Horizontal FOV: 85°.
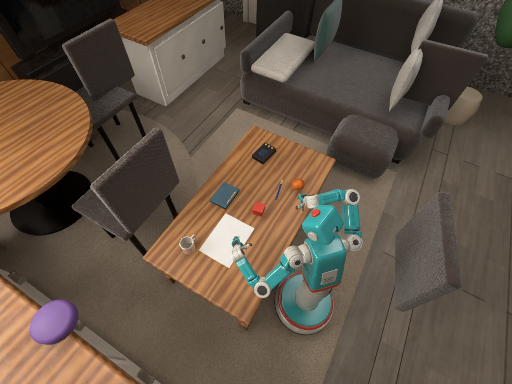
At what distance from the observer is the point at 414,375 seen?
1.752m

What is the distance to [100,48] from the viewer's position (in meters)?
2.197

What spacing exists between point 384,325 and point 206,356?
121.7cm

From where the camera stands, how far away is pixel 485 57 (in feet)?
6.721

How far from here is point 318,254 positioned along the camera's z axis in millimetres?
1257

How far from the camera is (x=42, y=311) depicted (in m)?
1.017

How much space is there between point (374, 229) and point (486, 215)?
104.2 centimetres

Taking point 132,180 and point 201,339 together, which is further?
point 201,339

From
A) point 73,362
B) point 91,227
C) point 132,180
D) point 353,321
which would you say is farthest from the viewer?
point 91,227

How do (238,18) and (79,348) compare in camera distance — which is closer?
(79,348)

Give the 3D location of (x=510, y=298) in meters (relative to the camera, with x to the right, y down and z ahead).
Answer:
(1.869, 0.782, 2.034)

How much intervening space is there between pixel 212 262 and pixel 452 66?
234.7 cm

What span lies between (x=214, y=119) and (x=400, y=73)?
1805 millimetres

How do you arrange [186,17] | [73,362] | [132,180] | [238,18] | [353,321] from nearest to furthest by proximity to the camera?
[73,362]
[132,180]
[353,321]
[186,17]
[238,18]

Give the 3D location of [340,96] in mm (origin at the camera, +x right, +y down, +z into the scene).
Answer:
(820, -927, 2690)

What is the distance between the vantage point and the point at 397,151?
2.582 m

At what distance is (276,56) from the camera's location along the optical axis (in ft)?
9.295

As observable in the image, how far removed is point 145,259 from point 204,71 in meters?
2.606

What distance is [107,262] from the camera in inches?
82.37

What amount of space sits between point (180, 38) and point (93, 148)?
140.8cm

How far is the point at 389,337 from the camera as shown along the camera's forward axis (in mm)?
1868

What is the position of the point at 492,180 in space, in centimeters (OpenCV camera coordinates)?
(225.9, -11.0, 264.6)

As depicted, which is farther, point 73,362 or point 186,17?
point 186,17
